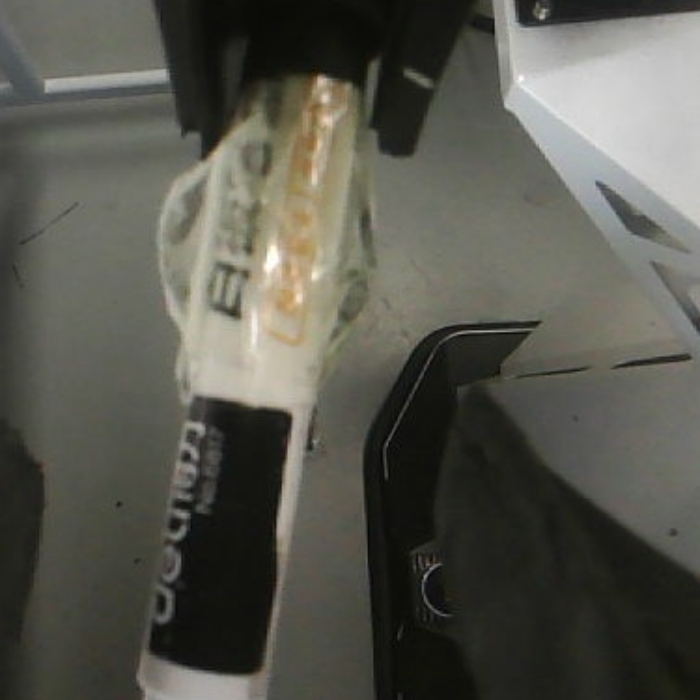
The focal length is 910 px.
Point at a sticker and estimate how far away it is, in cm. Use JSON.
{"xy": [219, 575], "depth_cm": 10.0}
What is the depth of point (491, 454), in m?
0.103
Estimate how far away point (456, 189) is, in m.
1.149
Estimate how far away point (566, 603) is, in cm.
8.1
